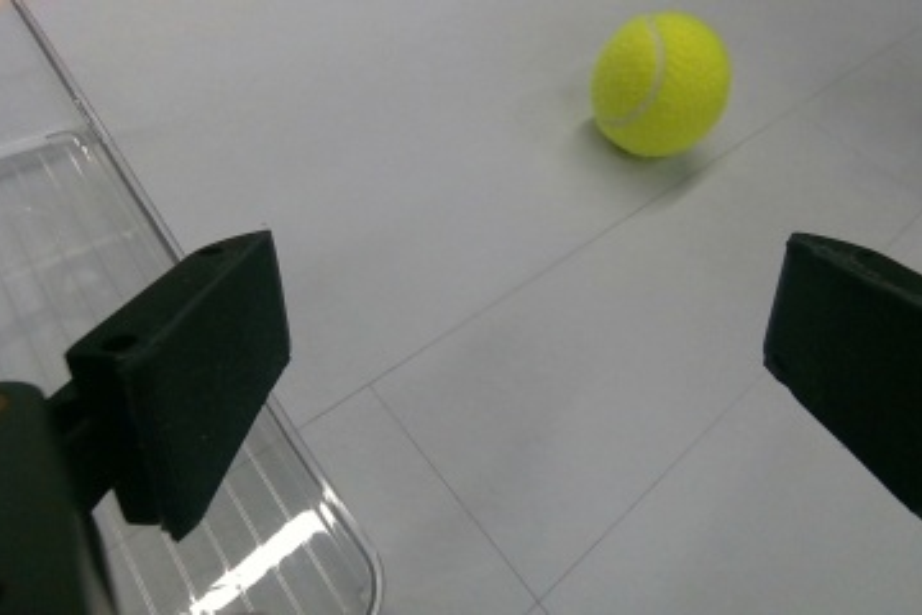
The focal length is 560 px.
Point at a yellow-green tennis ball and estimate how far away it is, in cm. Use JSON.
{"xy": [659, 85], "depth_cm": 24.7}
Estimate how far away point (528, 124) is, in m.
0.296
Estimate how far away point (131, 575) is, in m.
0.158
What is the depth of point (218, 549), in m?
0.165
